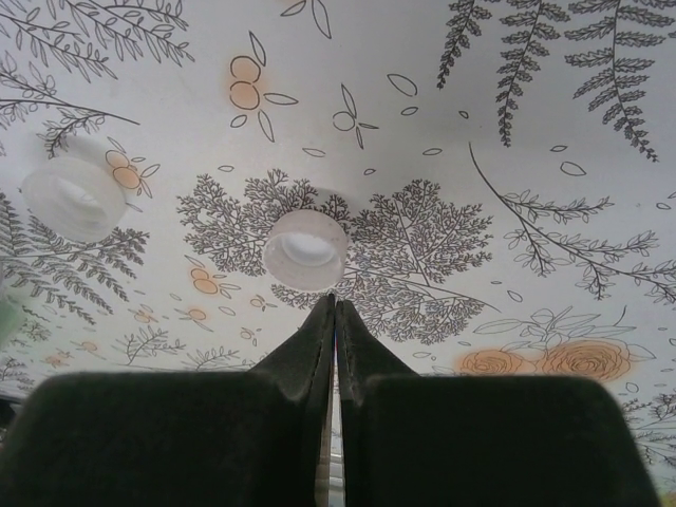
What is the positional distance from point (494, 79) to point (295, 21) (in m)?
0.057

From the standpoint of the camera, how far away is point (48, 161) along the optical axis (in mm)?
154

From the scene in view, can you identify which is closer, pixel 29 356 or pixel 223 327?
pixel 223 327

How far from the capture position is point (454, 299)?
175 mm

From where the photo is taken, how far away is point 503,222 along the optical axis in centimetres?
14.6

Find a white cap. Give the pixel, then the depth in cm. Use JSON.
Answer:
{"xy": [306, 247], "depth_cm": 16.2}

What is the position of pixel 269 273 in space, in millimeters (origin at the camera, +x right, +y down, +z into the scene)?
(-30, 9, 180)

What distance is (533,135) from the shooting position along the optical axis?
0.124 m

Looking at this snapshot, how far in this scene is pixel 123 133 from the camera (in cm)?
14.3

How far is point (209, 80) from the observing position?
126mm

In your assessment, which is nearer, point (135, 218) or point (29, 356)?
point (135, 218)

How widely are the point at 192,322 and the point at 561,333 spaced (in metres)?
0.175

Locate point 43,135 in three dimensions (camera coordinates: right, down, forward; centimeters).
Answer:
(-10.7, -4.2, 14.8)

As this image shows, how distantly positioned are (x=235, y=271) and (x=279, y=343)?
0.172ft

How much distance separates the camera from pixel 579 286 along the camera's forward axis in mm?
161

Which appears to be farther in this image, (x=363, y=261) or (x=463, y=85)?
(x=363, y=261)

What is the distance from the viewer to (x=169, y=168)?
150 millimetres

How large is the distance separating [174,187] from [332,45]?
8.0cm
